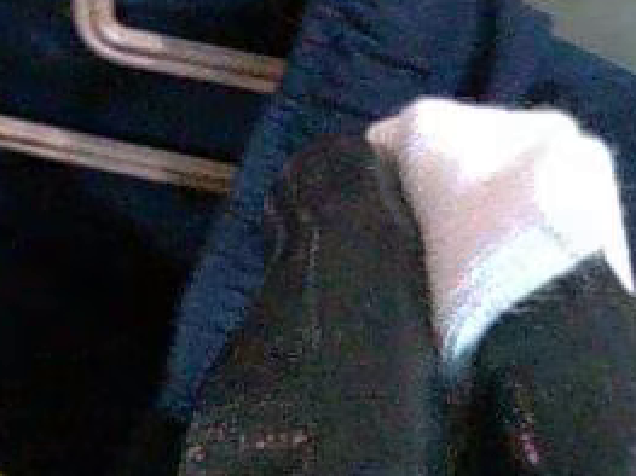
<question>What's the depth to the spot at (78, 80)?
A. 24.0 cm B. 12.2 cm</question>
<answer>A.</answer>
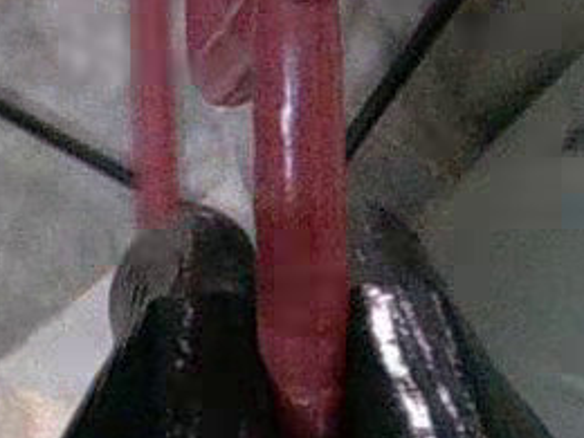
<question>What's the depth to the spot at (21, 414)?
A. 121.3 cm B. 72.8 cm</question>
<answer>B.</answer>
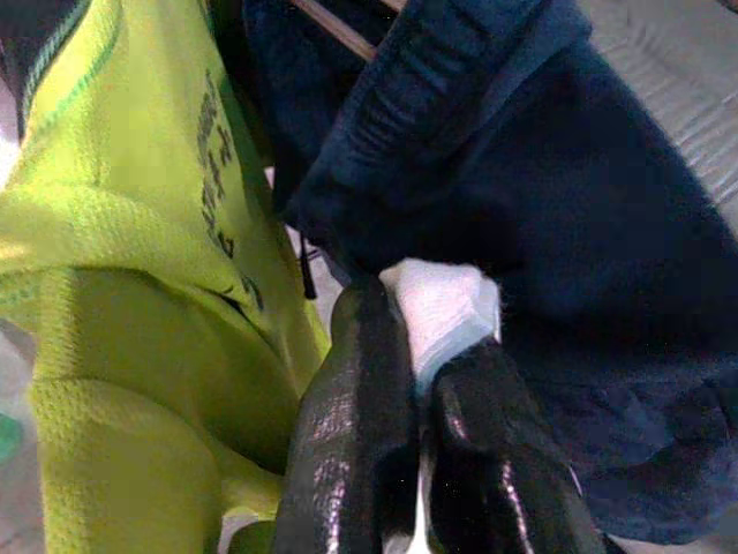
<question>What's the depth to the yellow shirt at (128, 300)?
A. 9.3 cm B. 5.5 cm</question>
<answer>A.</answer>
